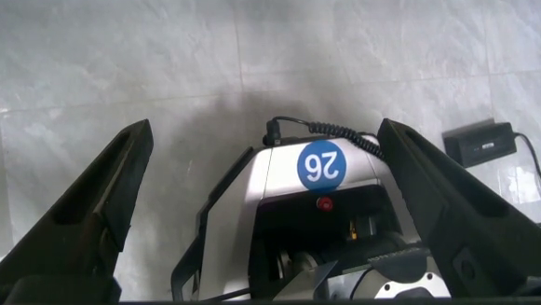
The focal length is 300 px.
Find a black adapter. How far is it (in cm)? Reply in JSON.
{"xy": [482, 144], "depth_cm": 86.0}
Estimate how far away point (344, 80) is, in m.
0.826
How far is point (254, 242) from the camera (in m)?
0.529
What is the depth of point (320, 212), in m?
0.553
